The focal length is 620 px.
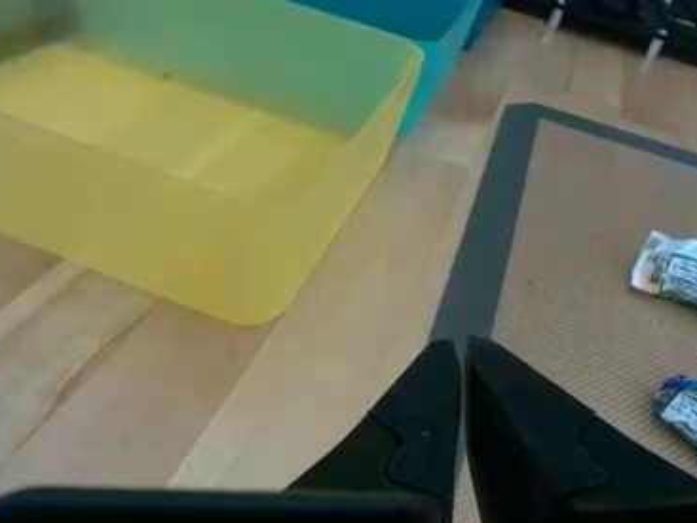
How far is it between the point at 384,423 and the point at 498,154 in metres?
0.344

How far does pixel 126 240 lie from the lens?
23.2cm

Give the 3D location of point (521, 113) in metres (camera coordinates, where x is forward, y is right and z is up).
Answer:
(0.448, 0.128, 0.110)

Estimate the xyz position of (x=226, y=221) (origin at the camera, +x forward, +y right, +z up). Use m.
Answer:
(0.206, -0.040, 0.013)

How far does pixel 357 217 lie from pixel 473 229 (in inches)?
2.44

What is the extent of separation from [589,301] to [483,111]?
19.6cm

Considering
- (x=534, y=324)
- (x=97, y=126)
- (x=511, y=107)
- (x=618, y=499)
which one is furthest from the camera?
(x=511, y=107)

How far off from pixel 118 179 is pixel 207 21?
0.629 feet

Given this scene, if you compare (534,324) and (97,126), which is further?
(97,126)

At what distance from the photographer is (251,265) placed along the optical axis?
0.220 m

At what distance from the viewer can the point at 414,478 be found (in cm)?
6.0

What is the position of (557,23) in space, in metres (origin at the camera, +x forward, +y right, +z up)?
(0.627, 0.218, 0.248)

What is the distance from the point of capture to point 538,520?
0.208 feet

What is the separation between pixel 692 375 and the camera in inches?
10.38

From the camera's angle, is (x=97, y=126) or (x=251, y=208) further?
(x=97, y=126)

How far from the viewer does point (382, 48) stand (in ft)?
1.098

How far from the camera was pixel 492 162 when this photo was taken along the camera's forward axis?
38.4cm

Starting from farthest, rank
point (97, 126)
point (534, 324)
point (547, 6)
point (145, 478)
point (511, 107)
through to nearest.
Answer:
point (547, 6) > point (511, 107) > point (97, 126) > point (534, 324) > point (145, 478)

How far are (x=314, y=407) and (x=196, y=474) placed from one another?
46 millimetres

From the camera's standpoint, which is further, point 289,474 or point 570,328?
point 570,328

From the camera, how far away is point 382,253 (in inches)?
11.57

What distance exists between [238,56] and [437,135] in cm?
13.4

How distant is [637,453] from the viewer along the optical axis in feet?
0.209
